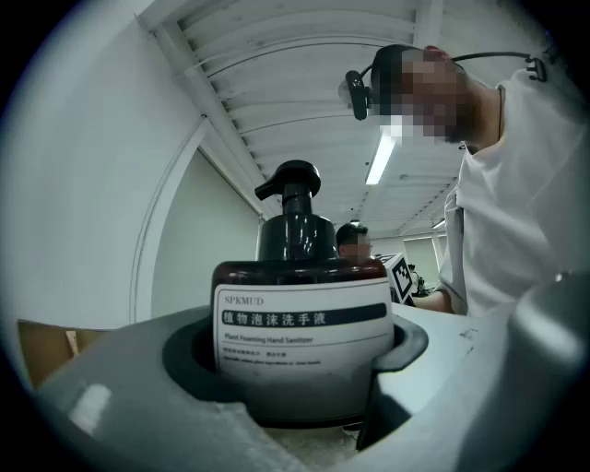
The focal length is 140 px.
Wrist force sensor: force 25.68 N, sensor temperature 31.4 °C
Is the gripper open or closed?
Partly open, around a bottle
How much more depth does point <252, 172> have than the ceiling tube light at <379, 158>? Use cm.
That's about 52 cm.
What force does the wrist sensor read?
The wrist sensor reads a force of 25.68 N.
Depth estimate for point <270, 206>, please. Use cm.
Looks like 270 cm.
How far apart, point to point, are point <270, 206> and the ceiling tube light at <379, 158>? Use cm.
Straight line: 202 cm.
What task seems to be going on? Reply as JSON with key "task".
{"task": "grasping or handling a hand soap bottle"}
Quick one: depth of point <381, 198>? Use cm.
Roughly 268 cm.
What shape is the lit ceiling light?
The lit ceiling light is a long, thin rectangle.
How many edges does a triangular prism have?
Nine edges
